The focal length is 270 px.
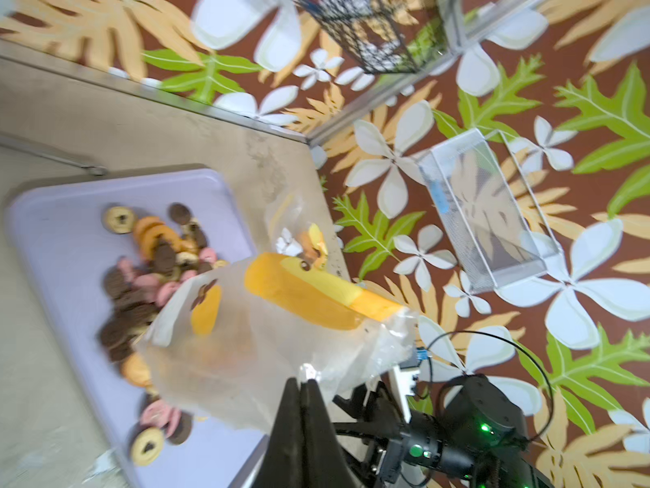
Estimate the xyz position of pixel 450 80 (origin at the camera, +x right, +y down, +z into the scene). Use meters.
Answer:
(0.274, -0.341, 0.633)

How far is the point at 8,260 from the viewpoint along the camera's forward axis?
216 millimetres

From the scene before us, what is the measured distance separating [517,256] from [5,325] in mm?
776

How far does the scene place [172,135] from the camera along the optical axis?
0.393 meters

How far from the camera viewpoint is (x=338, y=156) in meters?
0.786

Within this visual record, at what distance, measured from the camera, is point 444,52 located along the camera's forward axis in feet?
1.991

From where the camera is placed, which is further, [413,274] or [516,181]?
[413,274]

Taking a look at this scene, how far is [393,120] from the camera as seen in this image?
70.3cm

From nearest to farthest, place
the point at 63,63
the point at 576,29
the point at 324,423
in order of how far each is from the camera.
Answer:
the point at 324,423
the point at 63,63
the point at 576,29

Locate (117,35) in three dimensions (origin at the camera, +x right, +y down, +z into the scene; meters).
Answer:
(-0.262, -0.245, 0.317)

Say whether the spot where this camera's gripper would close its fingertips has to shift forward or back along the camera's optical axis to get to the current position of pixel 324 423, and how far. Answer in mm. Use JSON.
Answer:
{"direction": "back", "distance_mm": 22}

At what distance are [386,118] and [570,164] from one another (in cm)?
37.5

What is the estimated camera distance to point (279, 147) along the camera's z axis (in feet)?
2.061

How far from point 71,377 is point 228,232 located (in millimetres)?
249

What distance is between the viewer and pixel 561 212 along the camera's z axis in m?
0.564

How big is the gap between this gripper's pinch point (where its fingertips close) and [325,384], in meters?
0.019

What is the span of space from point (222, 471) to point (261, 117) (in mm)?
607

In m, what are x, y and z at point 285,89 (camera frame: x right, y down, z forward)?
(-0.083, -0.296, 0.551)

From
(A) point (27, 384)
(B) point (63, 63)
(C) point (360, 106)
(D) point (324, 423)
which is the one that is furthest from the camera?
(C) point (360, 106)

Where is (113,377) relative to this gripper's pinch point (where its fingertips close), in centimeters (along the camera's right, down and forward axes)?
(-20.4, 7.6, 16.1)

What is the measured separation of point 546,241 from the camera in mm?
579

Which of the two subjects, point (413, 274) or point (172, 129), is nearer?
point (172, 129)

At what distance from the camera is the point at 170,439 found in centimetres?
28.2

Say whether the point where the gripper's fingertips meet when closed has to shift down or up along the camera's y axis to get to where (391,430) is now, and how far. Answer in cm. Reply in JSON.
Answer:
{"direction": "down", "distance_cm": 14.2}

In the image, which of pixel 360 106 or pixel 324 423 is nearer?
pixel 324 423

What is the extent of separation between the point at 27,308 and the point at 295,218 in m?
0.369

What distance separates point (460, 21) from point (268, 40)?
1.165 feet
